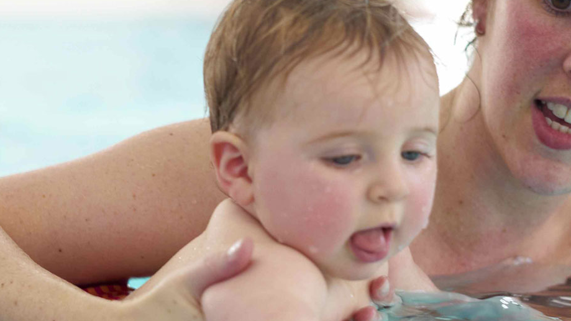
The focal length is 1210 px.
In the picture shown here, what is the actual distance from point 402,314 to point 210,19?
12904 millimetres

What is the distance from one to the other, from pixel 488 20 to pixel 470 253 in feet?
1.67

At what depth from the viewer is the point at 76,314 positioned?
76.2 inches

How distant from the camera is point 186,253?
77.1 inches

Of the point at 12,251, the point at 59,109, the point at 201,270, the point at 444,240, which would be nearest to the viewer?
the point at 201,270

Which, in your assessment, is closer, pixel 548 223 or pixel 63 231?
pixel 63 231

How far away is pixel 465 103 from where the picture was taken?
8.56 feet

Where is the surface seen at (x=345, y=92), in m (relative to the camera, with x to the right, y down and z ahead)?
(0.09, -0.10, 1.72)

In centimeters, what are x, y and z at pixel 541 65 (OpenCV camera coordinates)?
(48, -18, 226)

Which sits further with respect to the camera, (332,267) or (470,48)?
(470,48)

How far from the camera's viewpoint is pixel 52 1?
16.9 m

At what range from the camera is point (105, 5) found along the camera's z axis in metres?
16.8

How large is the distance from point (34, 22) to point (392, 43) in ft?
43.9

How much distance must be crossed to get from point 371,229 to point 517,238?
95 centimetres

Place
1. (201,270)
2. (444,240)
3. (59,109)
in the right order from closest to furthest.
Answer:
1. (201,270)
2. (444,240)
3. (59,109)

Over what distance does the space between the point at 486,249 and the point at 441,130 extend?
28 centimetres

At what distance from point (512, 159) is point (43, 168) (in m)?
0.92

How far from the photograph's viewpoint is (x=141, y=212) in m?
2.32

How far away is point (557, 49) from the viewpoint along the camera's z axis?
2233 millimetres

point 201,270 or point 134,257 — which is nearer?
point 201,270

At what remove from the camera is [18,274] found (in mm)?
2037

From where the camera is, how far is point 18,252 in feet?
6.94

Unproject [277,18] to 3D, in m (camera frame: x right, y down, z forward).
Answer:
(-0.01, -0.21, 1.78)
